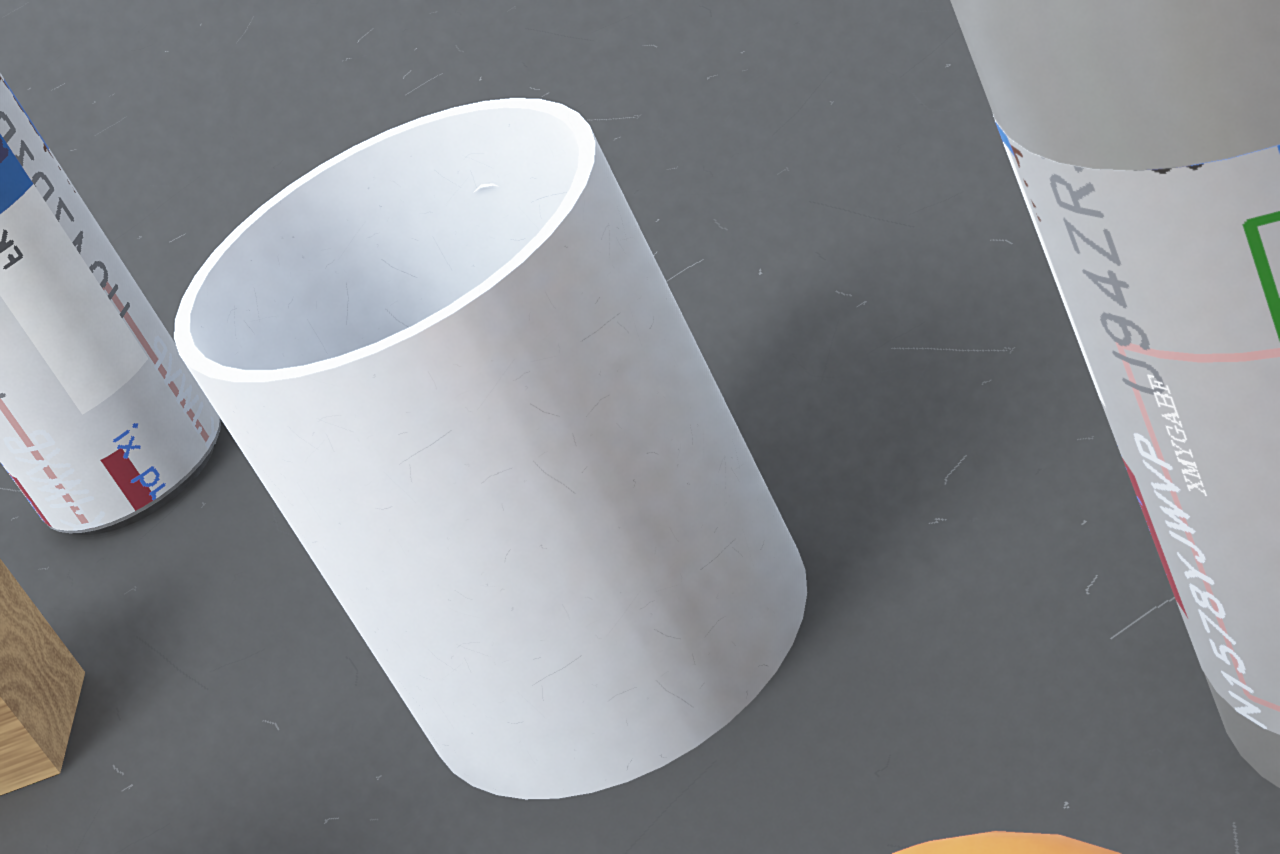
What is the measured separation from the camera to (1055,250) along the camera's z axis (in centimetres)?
30.9

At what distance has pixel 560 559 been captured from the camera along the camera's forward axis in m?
0.39

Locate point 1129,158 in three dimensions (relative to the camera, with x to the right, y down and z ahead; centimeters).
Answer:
(6.1, -3.3, 28.2)

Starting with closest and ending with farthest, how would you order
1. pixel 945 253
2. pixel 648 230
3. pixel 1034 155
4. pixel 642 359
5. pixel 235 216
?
pixel 1034 155
pixel 642 359
pixel 945 253
pixel 648 230
pixel 235 216

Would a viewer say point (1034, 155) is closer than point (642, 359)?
Yes

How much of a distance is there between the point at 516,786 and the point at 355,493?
74mm

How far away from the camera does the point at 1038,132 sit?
29.1 cm

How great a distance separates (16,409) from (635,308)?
0.716 ft

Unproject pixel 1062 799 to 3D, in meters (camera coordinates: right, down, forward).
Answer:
(0.070, 0.061, 0.373)

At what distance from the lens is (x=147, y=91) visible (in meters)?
0.82

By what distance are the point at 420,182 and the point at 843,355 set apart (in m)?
0.11

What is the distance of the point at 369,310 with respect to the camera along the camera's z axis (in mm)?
448

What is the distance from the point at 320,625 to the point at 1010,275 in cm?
17.1

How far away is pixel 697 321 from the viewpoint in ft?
1.77

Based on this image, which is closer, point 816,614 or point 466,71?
point 816,614

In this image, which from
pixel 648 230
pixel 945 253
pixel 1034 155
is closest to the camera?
pixel 1034 155

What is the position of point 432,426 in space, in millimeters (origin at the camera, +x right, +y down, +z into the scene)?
(-34, 0, 376)

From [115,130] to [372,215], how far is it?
15.55 inches

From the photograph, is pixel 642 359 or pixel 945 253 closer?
pixel 642 359

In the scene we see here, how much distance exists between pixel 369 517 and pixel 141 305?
0.20 meters

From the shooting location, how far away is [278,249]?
1.420ft

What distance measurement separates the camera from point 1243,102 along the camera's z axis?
27.1 centimetres

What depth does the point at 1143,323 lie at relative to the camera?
301 millimetres
